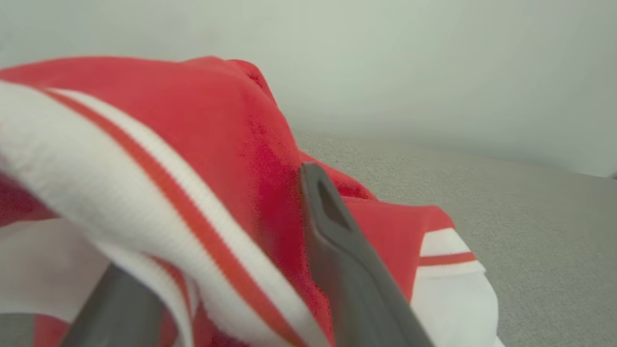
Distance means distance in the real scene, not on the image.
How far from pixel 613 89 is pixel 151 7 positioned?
0.642 m

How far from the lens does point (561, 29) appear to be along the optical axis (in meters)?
0.480

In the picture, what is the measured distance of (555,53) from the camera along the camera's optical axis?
0.509 meters

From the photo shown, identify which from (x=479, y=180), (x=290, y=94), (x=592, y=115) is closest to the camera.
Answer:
(x=479, y=180)

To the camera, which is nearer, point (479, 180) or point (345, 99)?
point (479, 180)

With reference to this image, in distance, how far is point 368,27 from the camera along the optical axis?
419mm

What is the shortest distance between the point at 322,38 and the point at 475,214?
235mm

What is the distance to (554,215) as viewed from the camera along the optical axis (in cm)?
37.0

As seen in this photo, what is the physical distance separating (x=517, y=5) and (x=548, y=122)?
247 mm

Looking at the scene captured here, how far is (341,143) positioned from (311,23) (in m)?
0.166

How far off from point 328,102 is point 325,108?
1.0 centimetres

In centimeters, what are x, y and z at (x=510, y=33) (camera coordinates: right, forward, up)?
(23.5, 46.7, 16.4)

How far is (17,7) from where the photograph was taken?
12.14 inches

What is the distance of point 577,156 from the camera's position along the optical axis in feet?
2.335

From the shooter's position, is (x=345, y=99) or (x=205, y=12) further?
(x=345, y=99)

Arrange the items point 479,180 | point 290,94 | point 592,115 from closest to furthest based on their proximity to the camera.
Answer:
point 479,180 < point 290,94 < point 592,115

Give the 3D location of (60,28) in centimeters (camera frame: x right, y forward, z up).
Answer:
(-23.7, 33.3, 14.0)

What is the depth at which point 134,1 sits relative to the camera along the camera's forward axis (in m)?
0.335

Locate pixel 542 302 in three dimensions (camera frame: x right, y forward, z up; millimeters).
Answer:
(157, 275, -87)

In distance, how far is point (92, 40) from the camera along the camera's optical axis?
1.151 feet

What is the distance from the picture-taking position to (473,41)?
1.526ft

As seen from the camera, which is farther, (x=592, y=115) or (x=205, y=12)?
(x=592, y=115)

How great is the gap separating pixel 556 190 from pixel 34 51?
0.544 meters
